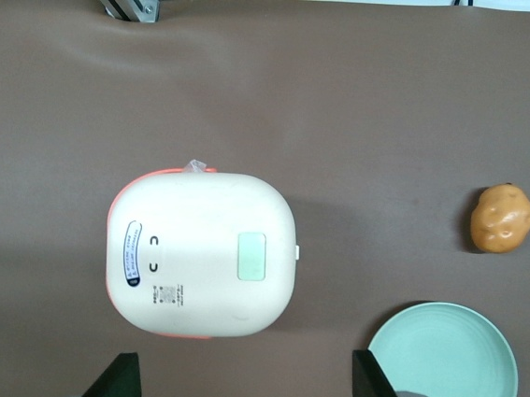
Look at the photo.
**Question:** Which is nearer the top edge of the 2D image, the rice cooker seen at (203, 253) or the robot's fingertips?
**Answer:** the rice cooker seen at (203, 253)

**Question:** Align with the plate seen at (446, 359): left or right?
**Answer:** right

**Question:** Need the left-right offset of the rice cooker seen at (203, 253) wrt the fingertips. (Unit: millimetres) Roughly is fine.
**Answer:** 56 mm to the left

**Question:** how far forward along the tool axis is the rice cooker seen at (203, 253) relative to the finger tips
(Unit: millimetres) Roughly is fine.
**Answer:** about 187 mm

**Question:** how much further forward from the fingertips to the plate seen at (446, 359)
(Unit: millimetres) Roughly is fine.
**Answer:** about 316 mm

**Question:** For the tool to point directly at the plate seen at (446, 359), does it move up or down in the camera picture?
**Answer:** down

